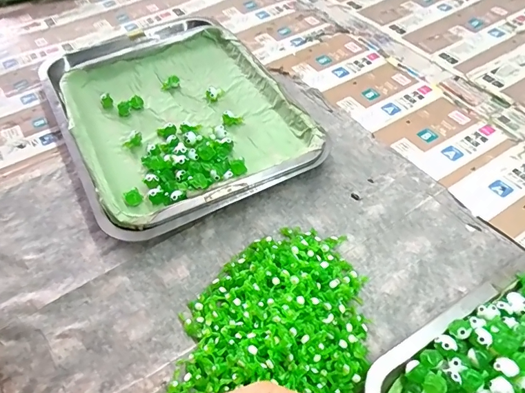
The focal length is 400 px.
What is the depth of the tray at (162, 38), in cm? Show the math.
Endpoints: (95, 222), (321, 129)
Real span ≈ 30.3 cm
Apparent span = sqrt((321 - 95)^2 + (222 - 129)^2) = 244 px
Distance from the camera = focal length * real span / apparent span = 400 * 30.3 / 244 = 49.7 cm
